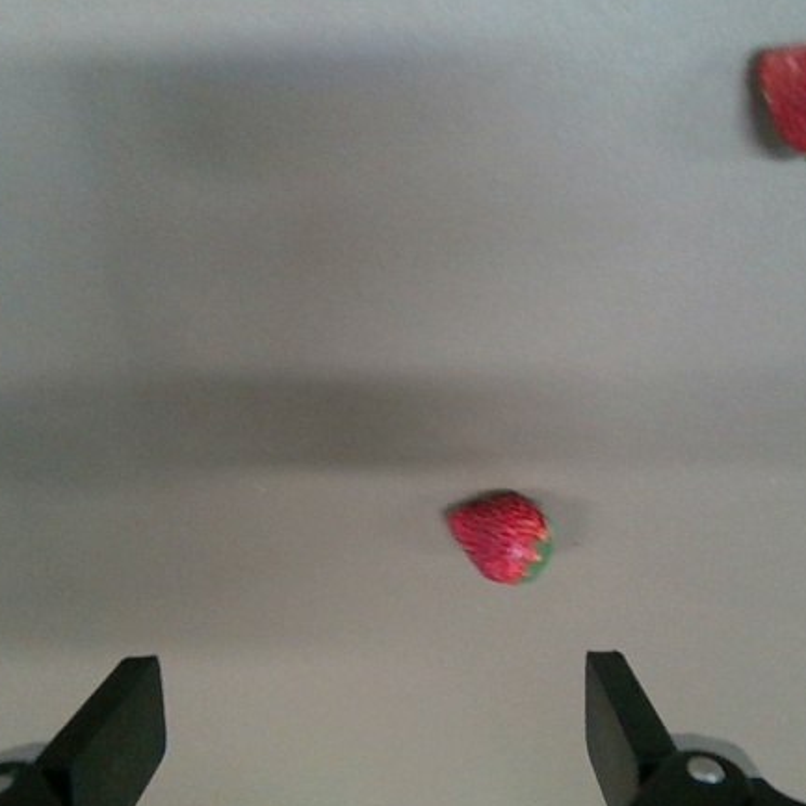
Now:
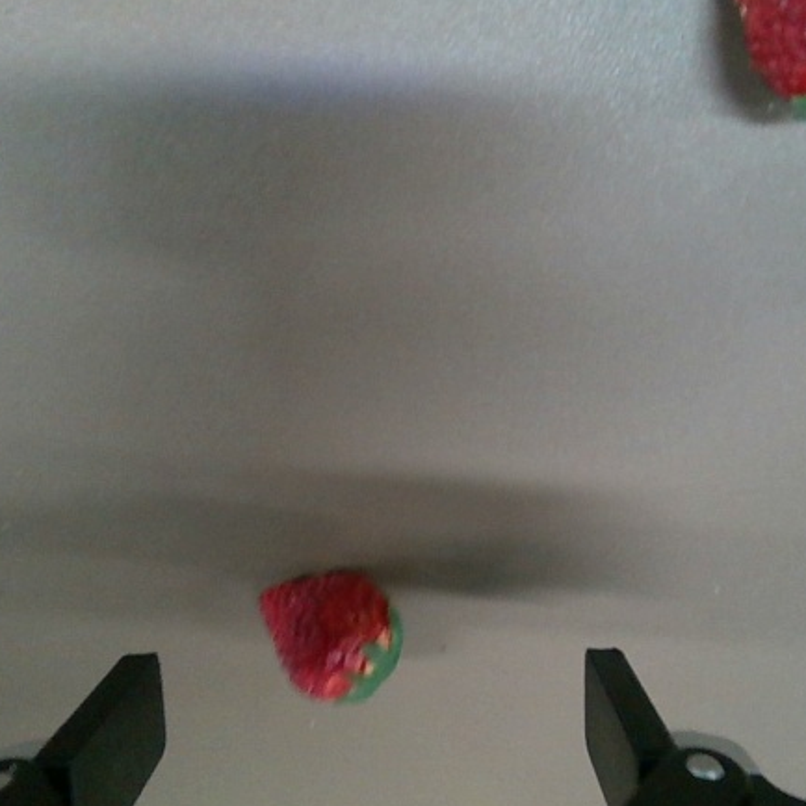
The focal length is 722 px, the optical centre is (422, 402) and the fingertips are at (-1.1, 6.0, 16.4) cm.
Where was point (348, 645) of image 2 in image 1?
[518, 542]
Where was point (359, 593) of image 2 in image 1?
[522, 508]
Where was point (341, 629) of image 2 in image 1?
[513, 532]
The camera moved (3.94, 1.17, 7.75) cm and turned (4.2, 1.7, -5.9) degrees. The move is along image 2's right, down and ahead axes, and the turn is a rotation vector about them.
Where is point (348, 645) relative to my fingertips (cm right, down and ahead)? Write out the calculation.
In image 1: (518, 542)
Lens distortion: small
With the camera's turn undone = (518, 542) rotated by (-4.2, -1.7, 5.9) degrees = (480, 605)
Shift in x = 480 - 348 = 132 px
Pixels from centre = 480 - 422 = 58 px
Depth = (focal length * move right - pixels from centre * move ahead) / shift = (722 * 3.94 - 58 * 7.75) / 132 = (2844.68 - 449.5) / 132 = 2395.18 / 132 = 18.1 cm
Right of the camera = (x - centre x) * depth / focal length = (348 - 422) * 18.1 / 722 = -1.9 cm
Down from the camera = (y - centre y) * depth / focal length = (645 - 402) * 18.1 / 722 = 6.1 cm
Offset = (right, down, depth) - fingertips = (-1.9, 6.1, 18.1) - (-1.1, 6.0, 16.4) = (-0.8, 0.1, 1.7) cm
Between the fingers? no
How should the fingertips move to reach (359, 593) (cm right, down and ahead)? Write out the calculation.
In image 1: (522, 508)
Lens distortion: small
With the camera's turn undone = (522, 508) rotated by (-4.2, -1.7, 5.9) degrees = (487, 571)
Shift in x = 487 - 359 = 128 px
Pixels from centre = 487 - 422 = 65 px
Depth = (focal length * move right - pixels from centre * move ahead) / shift = (722 * 3.94 - 65 * 7.75) / 128 = (2844.68 - 503.75) / 128 = 2340.93 / 128 = 18.3 cm
Right of the camera = (x - centre x) * depth / focal length = (359 - 422) * 18.3 / 722 = -1.6 cm
Down from the camera = (y - centre y) * depth / focal length = (593 - 402) * 18.3 / 722 = 4.8 cm
Offset = (right, down, depth) - fingertips = (-1.6, 4.8, 18.3) - (-1.1, 6.0, 16.4) = (-0.5, -1.2, 1.9) cm
Between the fingers? no
